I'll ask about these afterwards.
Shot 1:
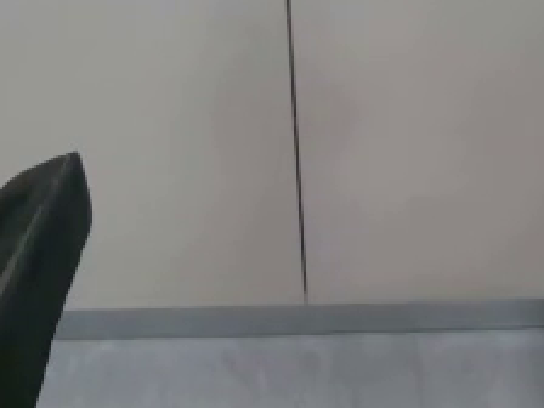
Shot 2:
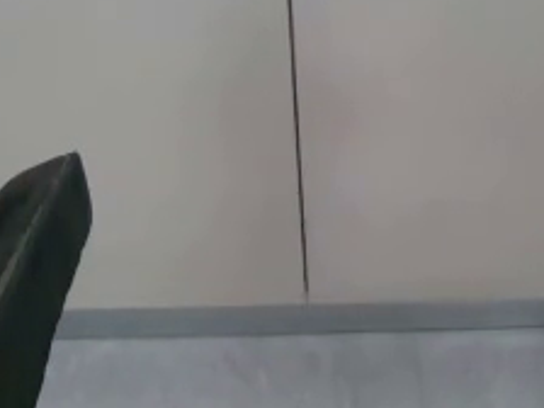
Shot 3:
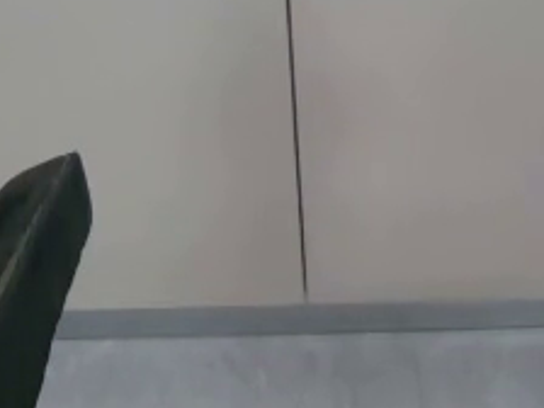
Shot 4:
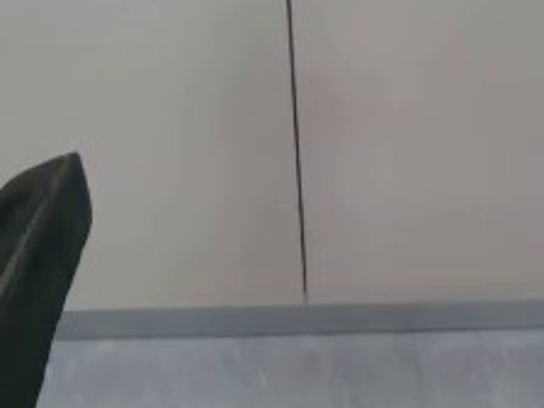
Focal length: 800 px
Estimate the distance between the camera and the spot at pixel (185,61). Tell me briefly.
Estimated at 25.6 inches.
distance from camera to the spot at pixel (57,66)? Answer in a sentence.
Its depth is about 25.8 inches.
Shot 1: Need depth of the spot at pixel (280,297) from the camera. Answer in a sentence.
That's 33.1 inches.
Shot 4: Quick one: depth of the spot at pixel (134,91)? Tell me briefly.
Approximately 26.3 inches.
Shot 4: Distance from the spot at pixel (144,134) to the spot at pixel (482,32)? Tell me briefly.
Somewhere around 11.8 inches.
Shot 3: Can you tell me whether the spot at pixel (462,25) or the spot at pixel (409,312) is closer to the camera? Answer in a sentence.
The closer one is the spot at pixel (462,25).
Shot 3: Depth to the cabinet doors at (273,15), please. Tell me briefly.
Somewhere near 24.5 inches.
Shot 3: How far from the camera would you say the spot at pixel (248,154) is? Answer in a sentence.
The depth is 28.1 inches.
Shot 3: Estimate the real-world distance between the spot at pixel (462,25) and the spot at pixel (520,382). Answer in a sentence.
I get 18.0 inches.
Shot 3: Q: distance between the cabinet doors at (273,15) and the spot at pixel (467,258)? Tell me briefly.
13.2 inches or so.
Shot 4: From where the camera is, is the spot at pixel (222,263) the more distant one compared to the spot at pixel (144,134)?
Yes
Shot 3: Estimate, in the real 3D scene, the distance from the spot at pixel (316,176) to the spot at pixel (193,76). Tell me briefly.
About 5.9 inches, straight-line.
